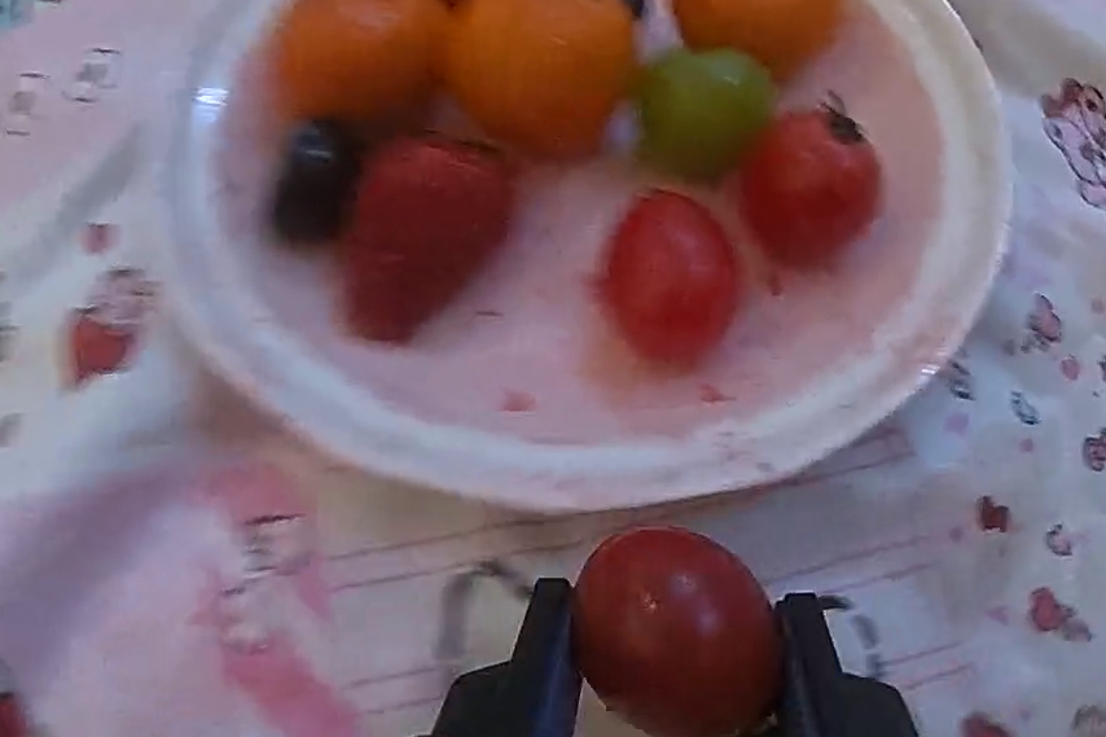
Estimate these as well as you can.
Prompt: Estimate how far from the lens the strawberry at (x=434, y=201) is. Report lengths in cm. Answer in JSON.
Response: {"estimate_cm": 14.4}

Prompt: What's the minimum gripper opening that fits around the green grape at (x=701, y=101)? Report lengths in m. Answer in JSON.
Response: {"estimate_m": 0.029}

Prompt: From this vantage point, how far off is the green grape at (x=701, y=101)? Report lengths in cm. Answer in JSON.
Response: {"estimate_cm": 16.3}

